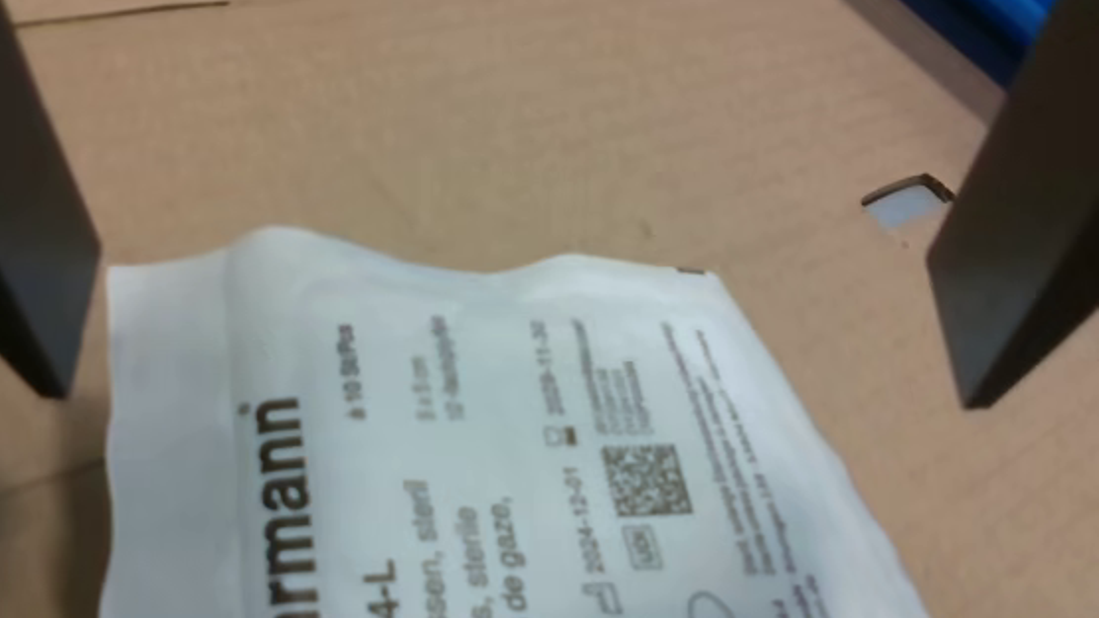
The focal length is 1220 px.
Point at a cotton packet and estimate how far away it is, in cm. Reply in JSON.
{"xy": [526, 571], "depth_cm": 11.2}
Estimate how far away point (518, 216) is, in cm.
19.2
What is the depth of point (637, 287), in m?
0.142
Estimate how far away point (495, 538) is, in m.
0.113
